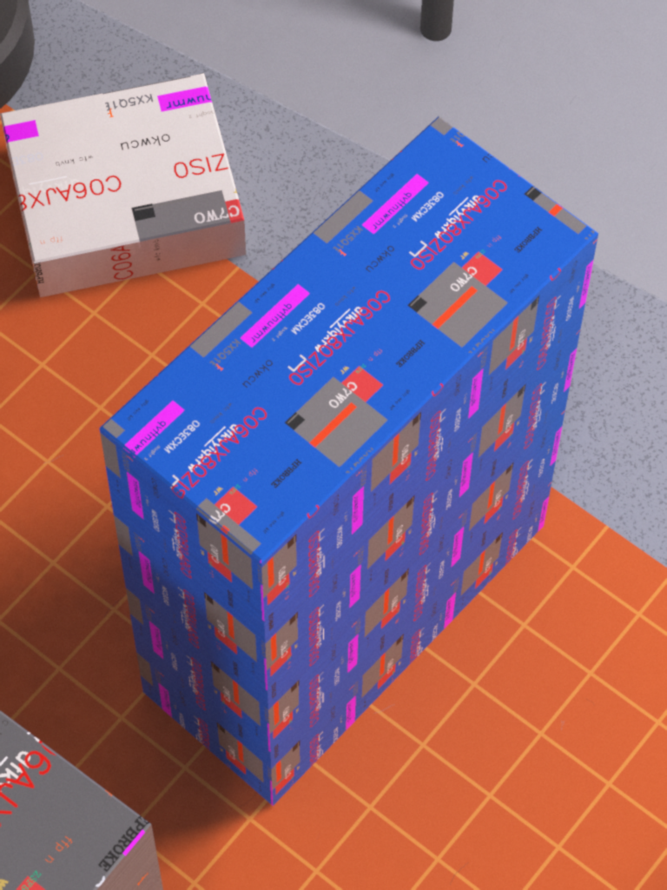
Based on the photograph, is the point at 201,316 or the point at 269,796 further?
the point at 201,316

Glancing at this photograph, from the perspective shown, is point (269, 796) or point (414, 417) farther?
point (269, 796)

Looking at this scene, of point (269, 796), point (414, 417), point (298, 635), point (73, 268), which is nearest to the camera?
point (414, 417)

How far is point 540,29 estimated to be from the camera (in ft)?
6.991

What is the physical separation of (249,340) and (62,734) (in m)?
0.228

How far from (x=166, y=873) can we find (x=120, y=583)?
0.118m

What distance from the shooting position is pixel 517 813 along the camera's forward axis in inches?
34.92

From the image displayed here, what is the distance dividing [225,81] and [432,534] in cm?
29.8

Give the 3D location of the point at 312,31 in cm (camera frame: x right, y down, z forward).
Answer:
(-1.9, -36.4, 212.8)

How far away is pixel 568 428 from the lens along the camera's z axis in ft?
3.161

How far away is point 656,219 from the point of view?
203.8 centimetres

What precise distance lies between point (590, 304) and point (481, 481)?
0.598 feet

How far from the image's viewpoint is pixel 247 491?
28.08 inches

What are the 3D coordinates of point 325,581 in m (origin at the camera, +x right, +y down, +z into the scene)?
(-0.003, 0.043, 0.762)

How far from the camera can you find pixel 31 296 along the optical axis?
0.990 metres

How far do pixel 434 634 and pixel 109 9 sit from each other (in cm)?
132.8

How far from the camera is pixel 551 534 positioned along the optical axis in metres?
0.941

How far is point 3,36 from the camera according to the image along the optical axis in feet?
3.311

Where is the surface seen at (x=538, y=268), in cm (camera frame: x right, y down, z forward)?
(6.4, -5.5, 75.0)

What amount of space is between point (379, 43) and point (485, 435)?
136.8 centimetres

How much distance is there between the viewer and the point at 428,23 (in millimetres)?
2105

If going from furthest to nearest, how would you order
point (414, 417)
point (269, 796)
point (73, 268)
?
point (73, 268) > point (269, 796) > point (414, 417)

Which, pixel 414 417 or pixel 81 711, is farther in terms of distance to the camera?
pixel 81 711
